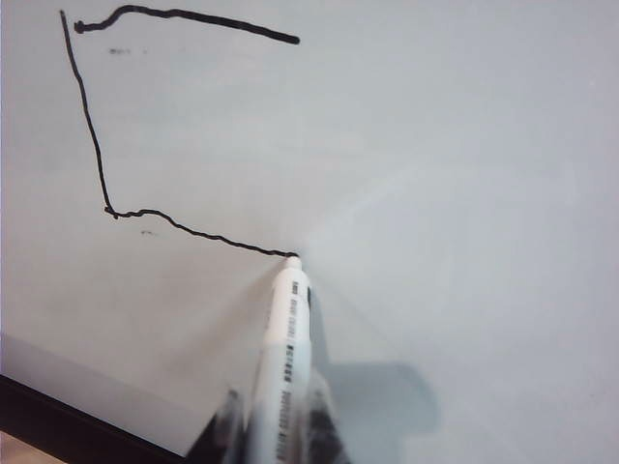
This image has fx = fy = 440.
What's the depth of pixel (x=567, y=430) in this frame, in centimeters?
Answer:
17.3 centimeters
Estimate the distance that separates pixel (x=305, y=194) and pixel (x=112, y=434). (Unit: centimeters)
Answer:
28.9 centimeters
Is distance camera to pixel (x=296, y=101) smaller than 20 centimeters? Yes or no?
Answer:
yes
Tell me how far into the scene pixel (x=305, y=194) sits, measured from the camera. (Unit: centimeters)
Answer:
16.5 centimeters
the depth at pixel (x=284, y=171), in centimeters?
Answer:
16.4 centimeters
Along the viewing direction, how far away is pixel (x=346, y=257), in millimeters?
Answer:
173 millimeters
